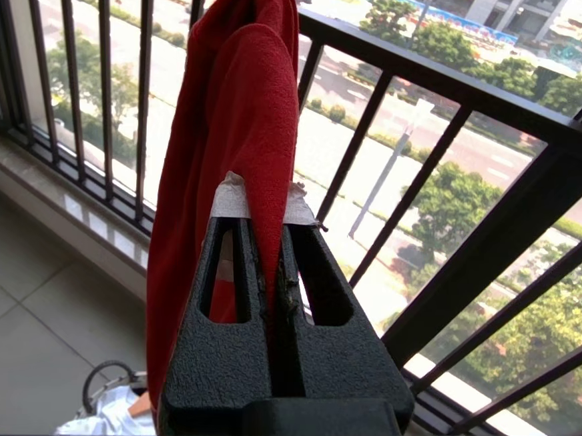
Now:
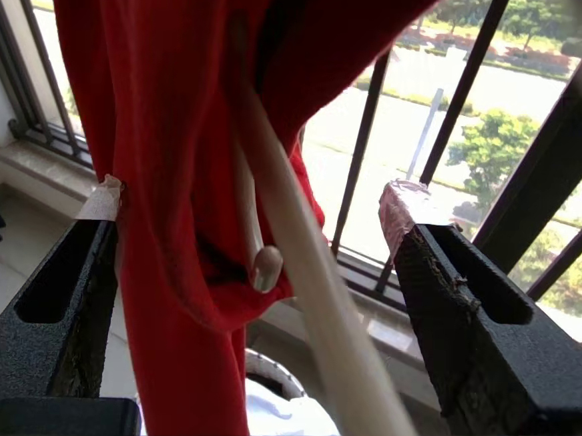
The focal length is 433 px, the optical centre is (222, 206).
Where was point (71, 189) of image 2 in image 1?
[44, 195]
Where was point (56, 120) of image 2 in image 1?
[40, 123]
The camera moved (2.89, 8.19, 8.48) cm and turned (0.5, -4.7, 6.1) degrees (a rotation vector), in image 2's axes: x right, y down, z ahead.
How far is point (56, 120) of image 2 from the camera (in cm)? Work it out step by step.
Match in image 1: (40, 123)
Lens distortion: small
Without the rotation = (40, 123) rotated by (-0.5, 4.7, -6.1) degrees = (73, 147)
Parallax in y = 147 - 120 = 27 px
Pixels from centre = 147 - 206 = -59 px
Depth = (focal length * move down - pixels from centre * move ahead) / parallax = (433 * 8.19 - (-59) * 8.48) / 27 = (3546.27 - (-500.32)) / 27 = 4046.59 / 27 = 149.9 cm
